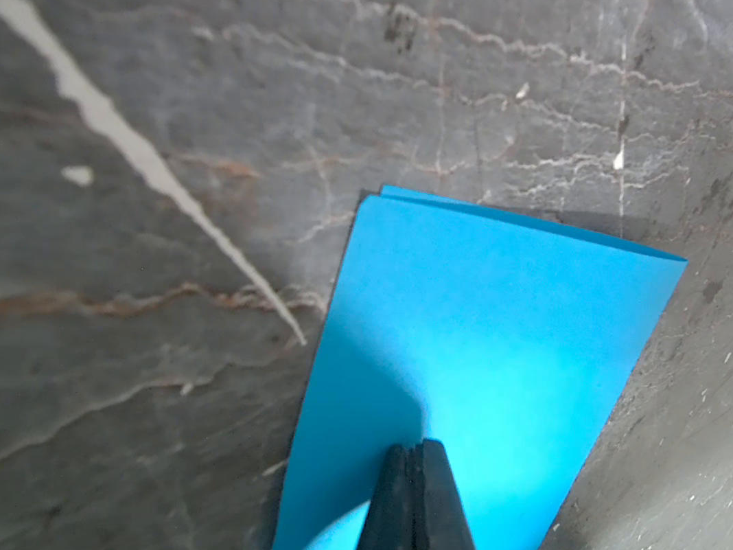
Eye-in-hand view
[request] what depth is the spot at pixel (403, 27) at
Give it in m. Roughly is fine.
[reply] Approx. 0.06 m.
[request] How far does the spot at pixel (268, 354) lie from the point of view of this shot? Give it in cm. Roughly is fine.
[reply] Approx. 7 cm.
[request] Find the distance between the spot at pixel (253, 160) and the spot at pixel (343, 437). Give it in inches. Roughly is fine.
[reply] Approx. 2 in.
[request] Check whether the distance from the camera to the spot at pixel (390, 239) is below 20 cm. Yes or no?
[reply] Yes.
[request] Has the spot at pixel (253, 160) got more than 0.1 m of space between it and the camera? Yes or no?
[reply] No.
